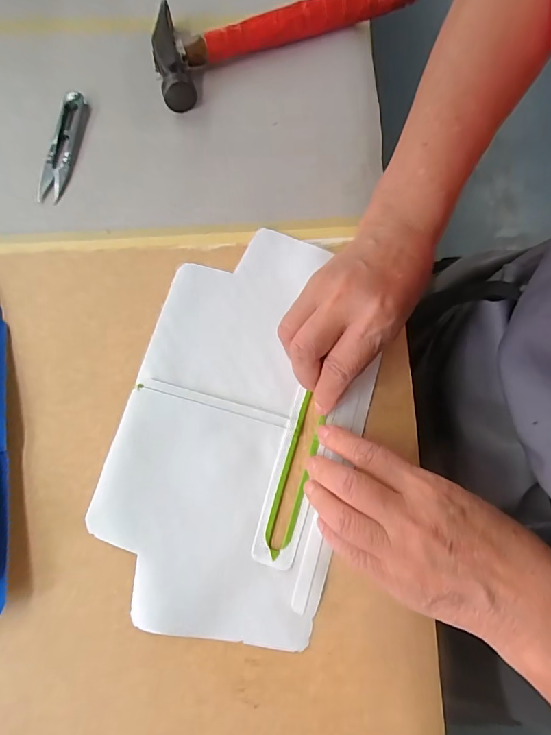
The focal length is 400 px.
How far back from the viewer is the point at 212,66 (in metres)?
0.358

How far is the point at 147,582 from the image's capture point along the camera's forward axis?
27.4 centimetres

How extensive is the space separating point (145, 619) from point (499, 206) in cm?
123.7

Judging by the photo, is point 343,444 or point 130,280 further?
point 130,280

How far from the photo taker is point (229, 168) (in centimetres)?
34.7

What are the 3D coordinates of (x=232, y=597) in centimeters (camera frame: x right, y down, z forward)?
(-2.9, 15.6, 27.2)

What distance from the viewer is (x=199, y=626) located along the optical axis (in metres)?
0.270

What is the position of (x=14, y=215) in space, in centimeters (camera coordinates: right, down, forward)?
(-22.2, -12.9, 34.0)

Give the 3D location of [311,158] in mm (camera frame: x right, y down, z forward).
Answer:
(31, -183, 349)

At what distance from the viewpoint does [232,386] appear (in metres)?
0.303

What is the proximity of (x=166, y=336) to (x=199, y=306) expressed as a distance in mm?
35

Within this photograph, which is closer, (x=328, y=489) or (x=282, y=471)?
(x=328, y=489)

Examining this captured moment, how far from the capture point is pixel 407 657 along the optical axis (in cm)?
26.2

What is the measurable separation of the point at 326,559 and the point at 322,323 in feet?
0.532

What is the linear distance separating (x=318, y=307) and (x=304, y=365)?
0.125 ft

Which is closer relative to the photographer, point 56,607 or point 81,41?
point 56,607

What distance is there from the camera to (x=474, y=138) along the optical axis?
0.268 m

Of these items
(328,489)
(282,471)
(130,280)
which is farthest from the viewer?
(130,280)

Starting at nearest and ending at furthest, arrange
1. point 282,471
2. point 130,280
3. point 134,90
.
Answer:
1. point 282,471
2. point 130,280
3. point 134,90

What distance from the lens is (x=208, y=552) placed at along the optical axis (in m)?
0.278

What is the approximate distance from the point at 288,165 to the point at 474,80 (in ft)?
0.484

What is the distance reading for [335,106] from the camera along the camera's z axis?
35.4 cm

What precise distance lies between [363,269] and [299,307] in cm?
4.9
